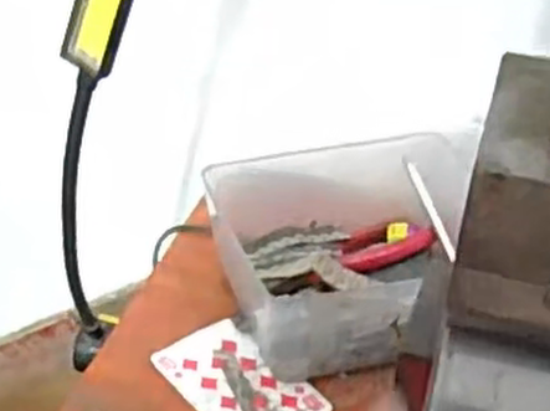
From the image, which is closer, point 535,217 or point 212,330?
point 535,217

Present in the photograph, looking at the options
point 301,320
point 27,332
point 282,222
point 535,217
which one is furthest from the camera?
point 27,332

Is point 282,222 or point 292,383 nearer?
point 292,383

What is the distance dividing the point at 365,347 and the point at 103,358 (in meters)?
0.14

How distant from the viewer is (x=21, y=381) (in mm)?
841

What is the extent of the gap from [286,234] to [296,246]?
0.044 ft

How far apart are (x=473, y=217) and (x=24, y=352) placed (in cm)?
62.6

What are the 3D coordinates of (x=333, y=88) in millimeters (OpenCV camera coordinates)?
(39, -78, 653)

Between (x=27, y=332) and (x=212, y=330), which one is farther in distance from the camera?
(x=27, y=332)

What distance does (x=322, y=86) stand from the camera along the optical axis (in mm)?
655

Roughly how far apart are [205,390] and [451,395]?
18.8cm

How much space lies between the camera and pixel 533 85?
309 mm

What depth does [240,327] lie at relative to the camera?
53.3 cm

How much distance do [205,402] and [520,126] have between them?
0.862 ft

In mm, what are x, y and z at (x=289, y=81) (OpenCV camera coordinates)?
(10, -84, 656)

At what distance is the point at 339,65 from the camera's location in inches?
25.27

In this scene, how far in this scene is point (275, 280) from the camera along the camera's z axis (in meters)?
0.54

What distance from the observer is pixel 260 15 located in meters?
0.63

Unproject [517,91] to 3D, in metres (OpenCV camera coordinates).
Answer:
(0.076, -0.036, 0.304)

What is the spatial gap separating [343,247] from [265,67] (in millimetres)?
155

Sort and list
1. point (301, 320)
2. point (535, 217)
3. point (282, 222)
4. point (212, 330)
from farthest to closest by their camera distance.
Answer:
point (282, 222), point (212, 330), point (301, 320), point (535, 217)

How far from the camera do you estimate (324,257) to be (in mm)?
548

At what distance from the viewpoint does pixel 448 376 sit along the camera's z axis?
0.35 metres
